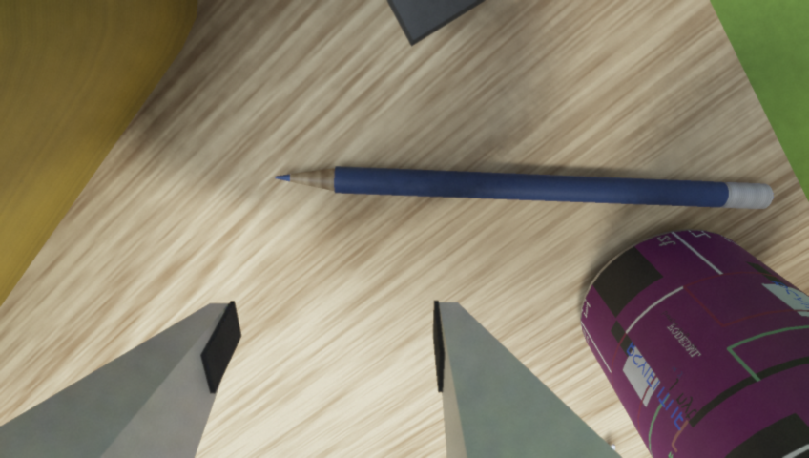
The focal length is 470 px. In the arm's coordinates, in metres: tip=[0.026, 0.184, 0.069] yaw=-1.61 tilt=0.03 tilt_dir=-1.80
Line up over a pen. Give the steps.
Pen: at (535, 187)
Spot straight below the gripper: (348, 237)
Error right in the image ≈ 0.051 m
Error up in the image ≈ 0.018 m
Image right, in the arm's axes = (cos(yaw), sin(yaw)) = (cos(-1.61), sin(-1.61)) = (-0.039, -0.999)
Image up, in the arm's axes = (-sin(yaw), cos(yaw)) = (0.999, -0.039)
Move = error right × image right + error up × image up = 0.051 × (-0.039, -0.999) + 0.018 × (0.999, -0.039) = (0.016, -0.052) m
Goal = tip + move = (0.026, 0.184) + (0.016, -0.052) = (0.042, 0.132) m
Distance to move = √(0.016² + (-0.052)²) = 0.054 m
Lined up to begin with (within 0.02 m)? 0.054 ≥ 0.02, so no
